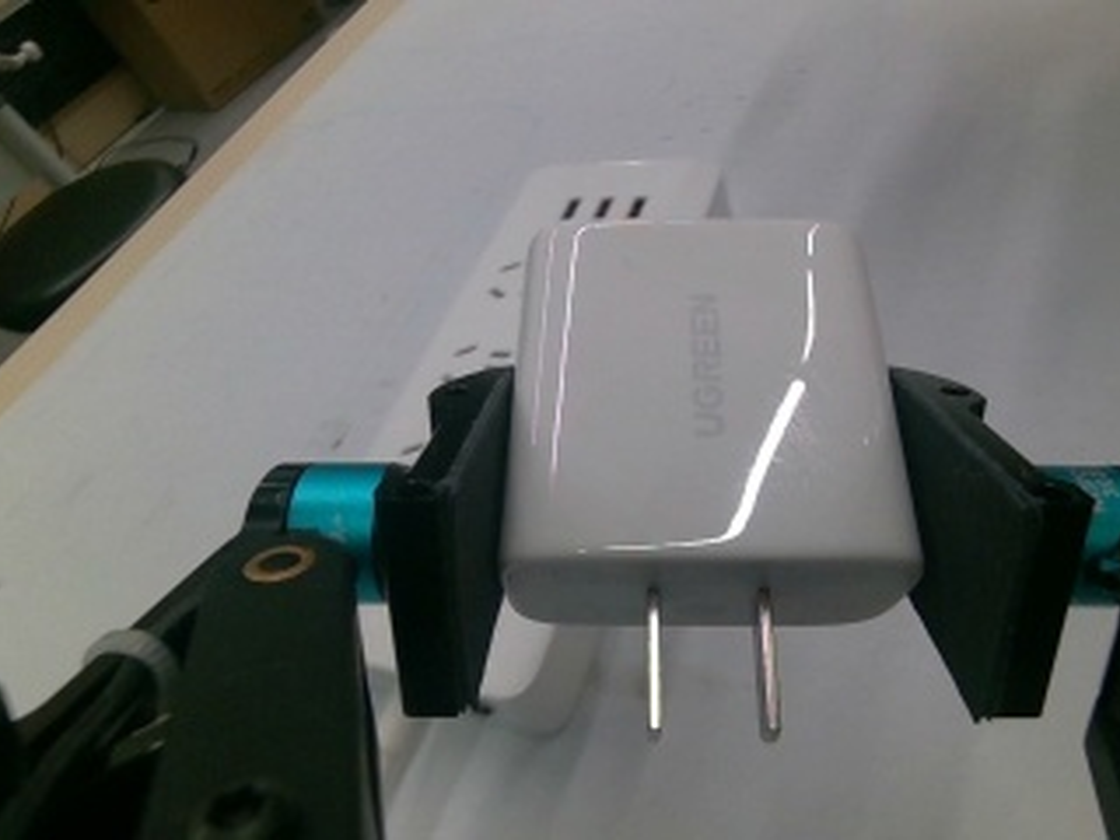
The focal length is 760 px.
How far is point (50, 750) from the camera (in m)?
0.059
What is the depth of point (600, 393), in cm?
8.8
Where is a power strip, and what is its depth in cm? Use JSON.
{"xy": [659, 190], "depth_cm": 29.6}
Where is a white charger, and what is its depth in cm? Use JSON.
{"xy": [708, 505], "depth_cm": 8.3}
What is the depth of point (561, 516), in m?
0.083
